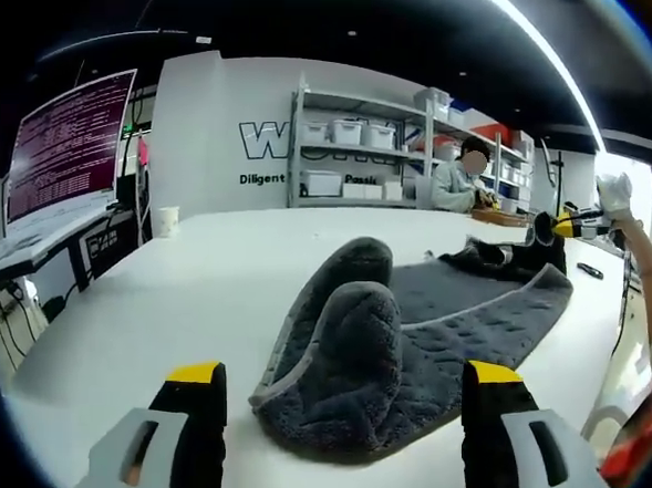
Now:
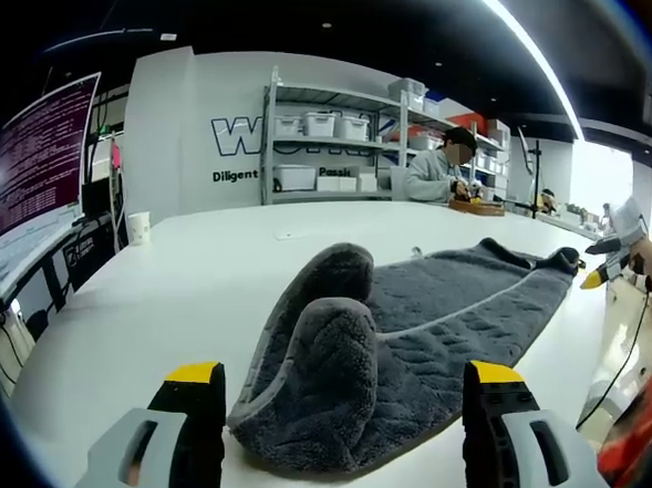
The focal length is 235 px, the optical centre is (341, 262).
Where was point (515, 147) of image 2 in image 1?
[538, 159]
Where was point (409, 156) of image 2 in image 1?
[433, 166]
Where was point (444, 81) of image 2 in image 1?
[468, 91]
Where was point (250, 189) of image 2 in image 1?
[277, 193]
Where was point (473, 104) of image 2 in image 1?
[497, 115]
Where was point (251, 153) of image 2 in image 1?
[279, 157]
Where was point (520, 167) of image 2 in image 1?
[543, 179]
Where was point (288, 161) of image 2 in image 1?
[315, 166]
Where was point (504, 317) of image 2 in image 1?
[515, 313]
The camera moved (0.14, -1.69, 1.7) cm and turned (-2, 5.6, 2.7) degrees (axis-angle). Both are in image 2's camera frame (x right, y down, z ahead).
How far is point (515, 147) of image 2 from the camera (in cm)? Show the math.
In image 1: (538, 159)
Lens distortion: too large to triangulate
Depth: about 373.5 cm
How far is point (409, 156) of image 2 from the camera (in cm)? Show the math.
In image 1: (433, 166)
Lens distortion: too large to triangulate
Depth: about 283.1 cm
